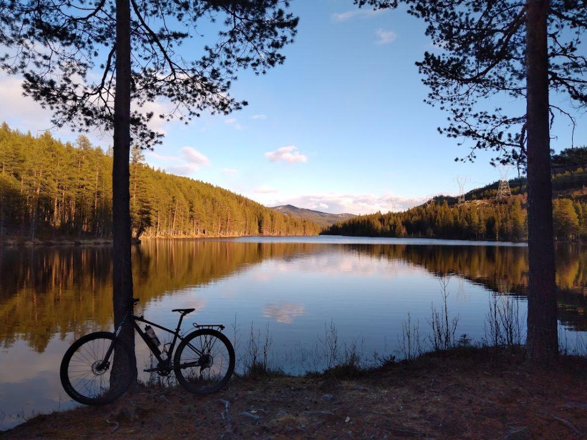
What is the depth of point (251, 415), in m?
5.363
